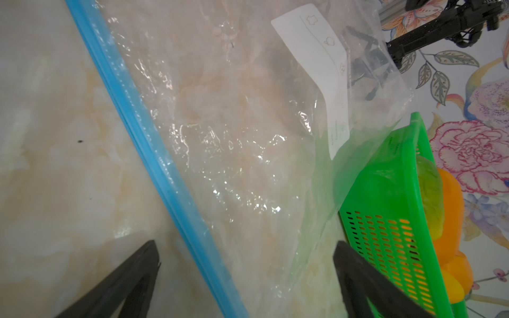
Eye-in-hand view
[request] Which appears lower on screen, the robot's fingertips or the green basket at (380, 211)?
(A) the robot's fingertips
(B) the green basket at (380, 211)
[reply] (A)
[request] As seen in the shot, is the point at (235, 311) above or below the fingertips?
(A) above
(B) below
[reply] (B)
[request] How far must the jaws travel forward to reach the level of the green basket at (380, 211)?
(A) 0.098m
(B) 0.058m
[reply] (A)
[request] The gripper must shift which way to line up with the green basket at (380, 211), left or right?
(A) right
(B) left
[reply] (A)
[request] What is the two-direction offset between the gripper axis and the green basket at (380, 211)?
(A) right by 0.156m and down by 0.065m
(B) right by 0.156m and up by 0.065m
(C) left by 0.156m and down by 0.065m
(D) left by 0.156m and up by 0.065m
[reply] (A)
